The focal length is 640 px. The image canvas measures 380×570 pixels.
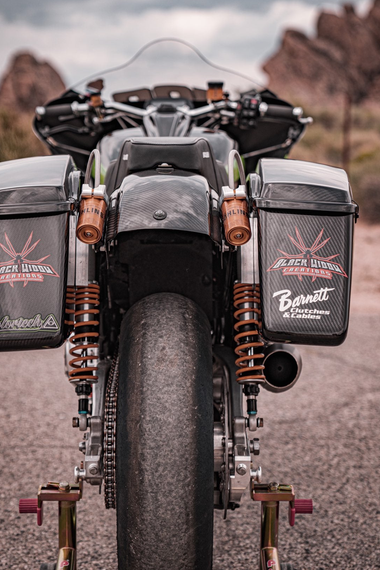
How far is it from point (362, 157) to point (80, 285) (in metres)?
14.7

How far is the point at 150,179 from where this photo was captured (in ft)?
6.26

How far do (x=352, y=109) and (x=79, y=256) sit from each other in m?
29.9

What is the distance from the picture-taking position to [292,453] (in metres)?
3.52

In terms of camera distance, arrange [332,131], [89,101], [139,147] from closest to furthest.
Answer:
[139,147]
[89,101]
[332,131]

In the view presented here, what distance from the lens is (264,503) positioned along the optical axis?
2.18 meters

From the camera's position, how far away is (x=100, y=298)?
7.21ft

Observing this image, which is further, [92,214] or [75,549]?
[75,549]

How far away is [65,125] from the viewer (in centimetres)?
302

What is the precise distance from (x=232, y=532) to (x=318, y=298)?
148 cm

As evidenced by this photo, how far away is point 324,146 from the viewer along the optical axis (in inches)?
689

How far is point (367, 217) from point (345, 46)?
37740 mm

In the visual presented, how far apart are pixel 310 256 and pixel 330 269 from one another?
0.07m

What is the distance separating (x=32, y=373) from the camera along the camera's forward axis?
16.1ft

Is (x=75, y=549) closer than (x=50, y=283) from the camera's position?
No

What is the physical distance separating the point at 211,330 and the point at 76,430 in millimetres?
1966

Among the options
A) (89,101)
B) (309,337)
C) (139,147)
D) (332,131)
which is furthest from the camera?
(332,131)

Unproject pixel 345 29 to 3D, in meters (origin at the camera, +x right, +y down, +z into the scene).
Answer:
(11.07, -18.18, 45.15)

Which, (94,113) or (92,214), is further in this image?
(94,113)

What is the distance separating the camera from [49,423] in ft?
12.8

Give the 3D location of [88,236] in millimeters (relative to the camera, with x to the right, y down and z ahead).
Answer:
(-287, -136, 1786)

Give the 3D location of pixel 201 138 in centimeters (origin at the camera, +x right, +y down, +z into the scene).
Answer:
(4, -49, 211)

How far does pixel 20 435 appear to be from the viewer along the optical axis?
3726 millimetres
